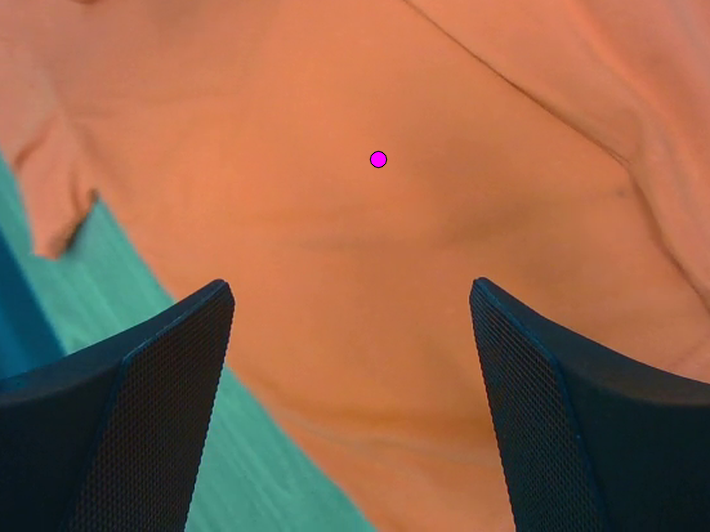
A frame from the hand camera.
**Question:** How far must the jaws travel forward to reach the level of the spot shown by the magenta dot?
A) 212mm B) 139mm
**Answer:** B

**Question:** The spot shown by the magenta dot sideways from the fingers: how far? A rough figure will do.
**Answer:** 12mm to the right.

